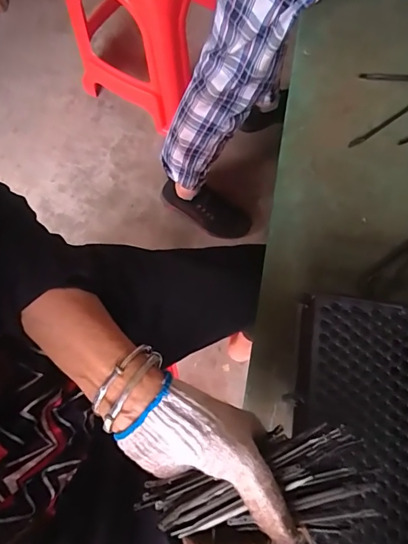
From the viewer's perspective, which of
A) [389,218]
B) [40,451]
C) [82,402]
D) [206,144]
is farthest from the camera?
[206,144]

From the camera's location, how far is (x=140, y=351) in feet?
1.05

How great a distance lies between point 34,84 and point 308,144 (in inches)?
45.92

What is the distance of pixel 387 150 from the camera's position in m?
0.53

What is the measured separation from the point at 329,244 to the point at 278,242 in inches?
2.29

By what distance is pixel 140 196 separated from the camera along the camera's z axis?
1.19 meters

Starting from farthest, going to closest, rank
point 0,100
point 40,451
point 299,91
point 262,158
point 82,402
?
1. point 0,100
2. point 262,158
3. point 299,91
4. point 82,402
5. point 40,451

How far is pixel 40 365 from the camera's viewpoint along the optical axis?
0.38 m

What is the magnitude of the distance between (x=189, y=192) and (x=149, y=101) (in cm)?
30.8

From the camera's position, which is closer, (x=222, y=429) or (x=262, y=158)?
(x=222, y=429)

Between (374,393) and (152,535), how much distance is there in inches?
10.67

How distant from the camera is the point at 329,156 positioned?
530 mm

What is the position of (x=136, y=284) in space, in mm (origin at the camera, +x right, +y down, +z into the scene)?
(-86, 15, 549)

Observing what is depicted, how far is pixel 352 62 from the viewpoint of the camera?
574 mm

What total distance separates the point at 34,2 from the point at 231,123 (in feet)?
3.78

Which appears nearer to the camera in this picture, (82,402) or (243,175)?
(82,402)

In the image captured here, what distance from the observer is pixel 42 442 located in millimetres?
371

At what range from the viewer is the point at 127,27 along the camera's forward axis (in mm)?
1367

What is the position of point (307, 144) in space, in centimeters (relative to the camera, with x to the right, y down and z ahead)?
(13.3, -16.5, 53.8)

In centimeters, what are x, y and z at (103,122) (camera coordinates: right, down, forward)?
(-30.3, -45.4, 127.3)

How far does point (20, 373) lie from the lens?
0.37m

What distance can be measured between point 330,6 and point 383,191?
316 millimetres

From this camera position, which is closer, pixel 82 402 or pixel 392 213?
pixel 82 402
